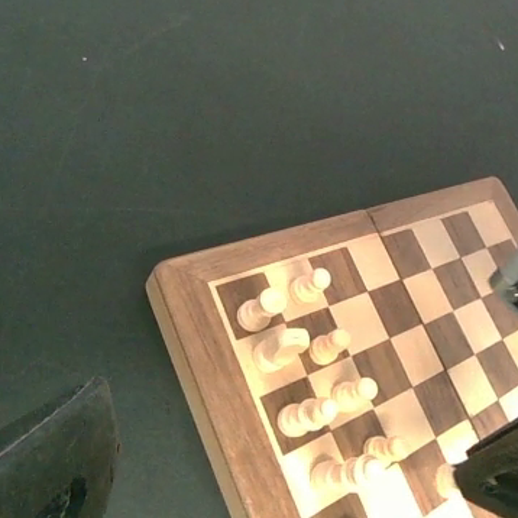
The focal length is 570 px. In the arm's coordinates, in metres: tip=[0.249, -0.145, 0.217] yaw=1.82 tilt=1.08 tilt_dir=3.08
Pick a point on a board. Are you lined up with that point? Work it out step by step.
Board: at (459, 368)
Where the gripper would land if it went straight down: (114, 510)
Gap right in the picture: about 0.184 m
Gap up in the picture: about 0.086 m
Picture right, in the arm's axes = (cos(yaw), sin(yaw)) = (cos(1.82), sin(1.82)) = (-0.247, 0.969)
Picture up, in the arm's axes = (-sin(yaw), cos(yaw)) = (-0.969, -0.247)
Move = gap right * picture right + gap up * picture up = 0.184 * (-0.247, 0.969) + 0.086 * (-0.969, -0.247) = (-0.129, 0.157) m
Goal = tip + move = (0.249, -0.145) + (-0.129, 0.157) = (0.120, 0.012) m
Length of the move = sqrt((-0.129)^2 + 0.157^2) = 0.203 m
Lined up (within 0.02 m)? 0.203 >= 0.02, so no
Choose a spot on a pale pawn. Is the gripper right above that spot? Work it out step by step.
Pale pawn: at (256, 313)
Where the gripper would land if it went straight down: (114, 510)
Gap right in the picture: about 0.044 m
Gap up in the picture: about 0.089 m
Picture right, in the arm's axes = (cos(yaw), sin(yaw)) = (cos(1.82), sin(1.82)) = (-0.247, 0.969)
Picture up, in the arm's axes = (-sin(yaw), cos(yaw)) = (-0.969, -0.247)
Move = gap right * picture right + gap up * picture up = 0.044 * (-0.247, 0.969) + 0.089 * (-0.969, -0.247) = (-0.097, 0.021) m
Goal = tip + move = (0.249, -0.145) + (-0.097, 0.021) = (0.152, -0.124) m
Length of the move = sqrt((-0.097)^2 + 0.021^2) = 0.099 m
Lined up (within 0.02 m)? 0.099 >= 0.02, so no
